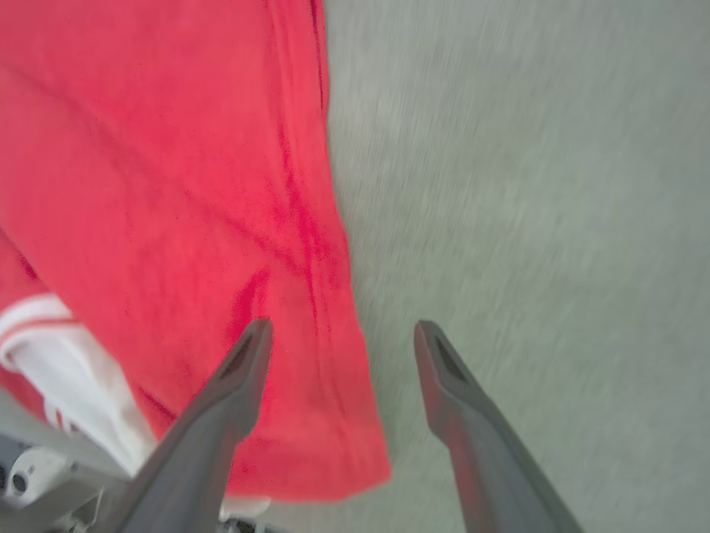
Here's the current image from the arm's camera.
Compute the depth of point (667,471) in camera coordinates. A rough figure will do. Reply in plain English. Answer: Estimated at 0.16 metres.
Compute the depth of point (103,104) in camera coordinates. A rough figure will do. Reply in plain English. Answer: Estimated at 0.15 metres.
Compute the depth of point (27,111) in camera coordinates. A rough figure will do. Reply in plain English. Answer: Estimated at 0.14 metres.
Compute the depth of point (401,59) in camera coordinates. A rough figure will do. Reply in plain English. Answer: Estimated at 0.16 metres.
